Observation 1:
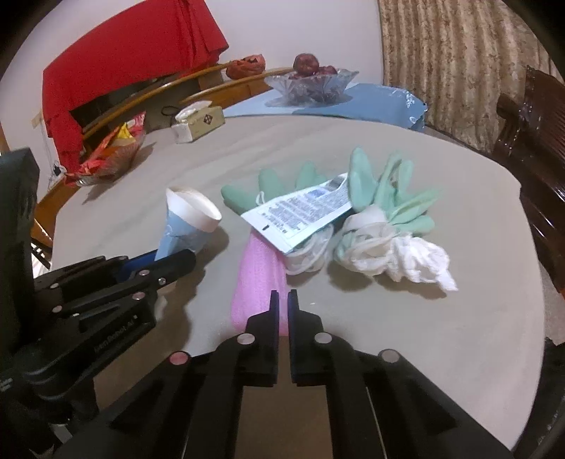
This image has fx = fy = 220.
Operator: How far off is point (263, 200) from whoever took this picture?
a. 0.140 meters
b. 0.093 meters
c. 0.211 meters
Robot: c
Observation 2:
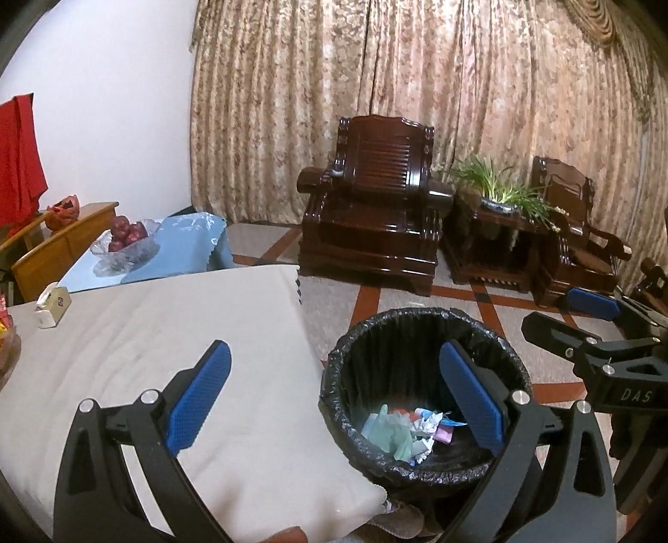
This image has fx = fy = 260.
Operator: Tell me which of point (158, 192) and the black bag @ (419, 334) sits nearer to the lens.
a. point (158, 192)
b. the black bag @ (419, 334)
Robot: b
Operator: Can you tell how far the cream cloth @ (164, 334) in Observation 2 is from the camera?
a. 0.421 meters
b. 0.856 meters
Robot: a
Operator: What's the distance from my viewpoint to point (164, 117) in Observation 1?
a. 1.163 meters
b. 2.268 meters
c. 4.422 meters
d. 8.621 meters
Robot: a
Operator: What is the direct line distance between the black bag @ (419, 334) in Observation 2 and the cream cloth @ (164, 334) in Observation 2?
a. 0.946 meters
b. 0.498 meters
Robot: b
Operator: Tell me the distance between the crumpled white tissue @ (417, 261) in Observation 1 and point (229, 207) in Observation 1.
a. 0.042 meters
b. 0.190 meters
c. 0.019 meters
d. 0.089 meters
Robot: b
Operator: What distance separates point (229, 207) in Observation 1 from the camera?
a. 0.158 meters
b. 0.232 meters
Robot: b
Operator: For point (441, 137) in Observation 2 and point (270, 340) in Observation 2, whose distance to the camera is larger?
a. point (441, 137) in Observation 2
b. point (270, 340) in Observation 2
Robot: a
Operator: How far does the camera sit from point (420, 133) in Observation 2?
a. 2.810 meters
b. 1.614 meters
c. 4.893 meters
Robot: b
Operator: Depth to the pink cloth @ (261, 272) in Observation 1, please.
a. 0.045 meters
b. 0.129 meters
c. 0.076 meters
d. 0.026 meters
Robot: b
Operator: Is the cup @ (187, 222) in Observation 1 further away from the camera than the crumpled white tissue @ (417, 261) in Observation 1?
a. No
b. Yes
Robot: b
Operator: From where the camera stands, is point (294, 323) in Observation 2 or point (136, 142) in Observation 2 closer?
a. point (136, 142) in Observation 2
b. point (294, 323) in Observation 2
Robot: b
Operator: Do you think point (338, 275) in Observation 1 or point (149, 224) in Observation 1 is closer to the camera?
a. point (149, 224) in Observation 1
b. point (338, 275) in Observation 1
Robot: b
